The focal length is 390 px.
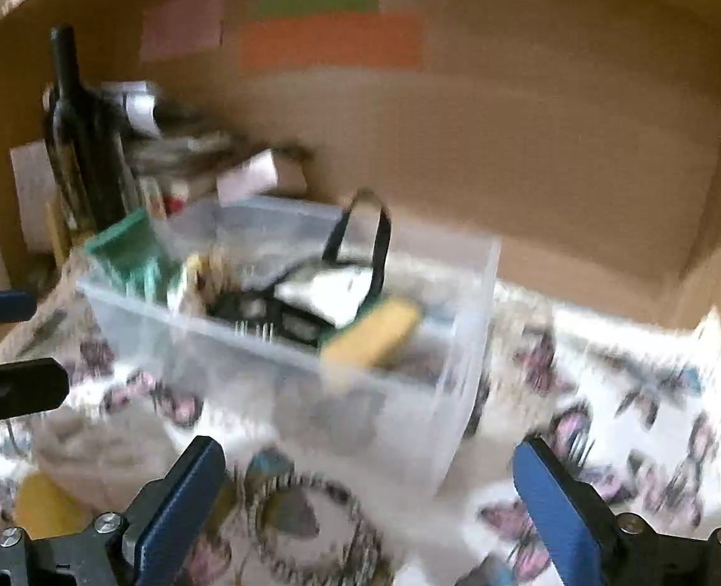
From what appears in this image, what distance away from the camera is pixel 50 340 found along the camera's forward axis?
257 mm

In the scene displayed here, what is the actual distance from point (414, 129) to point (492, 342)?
0.224 metres

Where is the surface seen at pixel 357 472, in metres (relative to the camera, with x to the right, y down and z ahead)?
(-0.002, 0.094, 0.189)

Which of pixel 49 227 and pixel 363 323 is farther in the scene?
pixel 49 227

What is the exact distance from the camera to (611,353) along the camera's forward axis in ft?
0.876

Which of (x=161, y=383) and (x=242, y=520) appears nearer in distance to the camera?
(x=242, y=520)

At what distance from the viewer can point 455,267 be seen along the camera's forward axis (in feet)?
0.959

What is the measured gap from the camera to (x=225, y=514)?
0.532 feet

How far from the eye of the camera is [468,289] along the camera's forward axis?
342mm

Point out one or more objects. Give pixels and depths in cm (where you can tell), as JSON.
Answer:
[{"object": "dark wine bottle", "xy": [83, 132], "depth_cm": 28.5}, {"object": "beaded bracelet", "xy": [315, 540]}, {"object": "butterfly-print tablecloth", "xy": [598, 427], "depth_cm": 20.5}]

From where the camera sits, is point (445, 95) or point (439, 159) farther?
point (439, 159)

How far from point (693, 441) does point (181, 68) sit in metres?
0.645

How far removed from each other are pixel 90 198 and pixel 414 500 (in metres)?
0.386

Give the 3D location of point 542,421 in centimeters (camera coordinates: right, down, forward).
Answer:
(11.6, 7.9, 21.7)

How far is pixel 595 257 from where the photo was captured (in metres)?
0.354

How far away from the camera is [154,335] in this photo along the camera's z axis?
203 millimetres

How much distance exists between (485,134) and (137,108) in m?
0.340

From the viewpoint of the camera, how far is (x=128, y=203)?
35.9 centimetres
